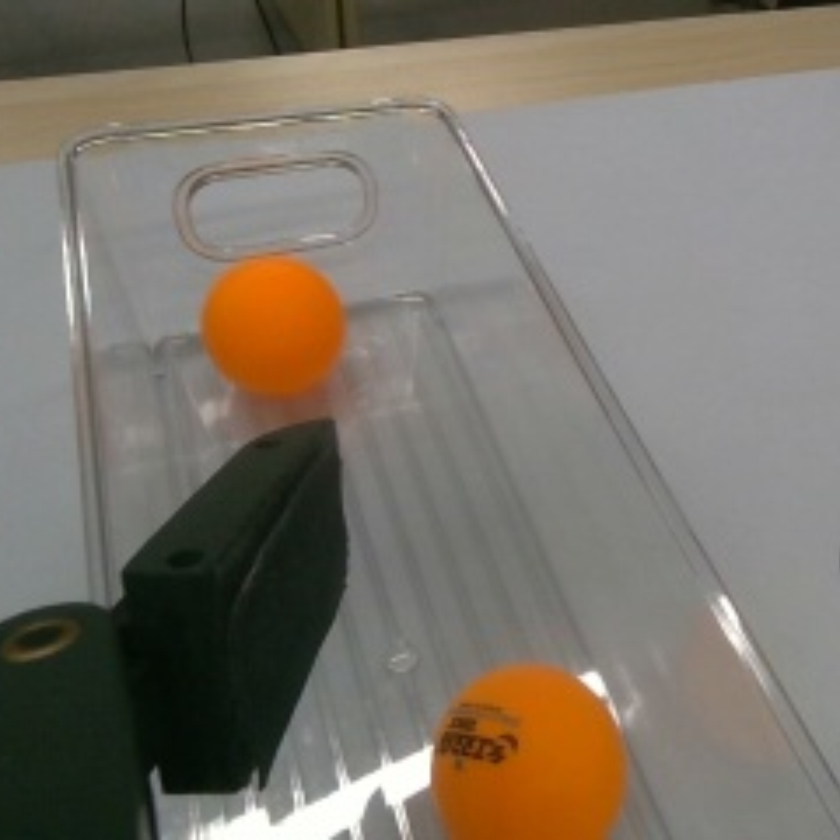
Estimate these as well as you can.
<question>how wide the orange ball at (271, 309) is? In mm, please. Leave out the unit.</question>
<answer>37</answer>
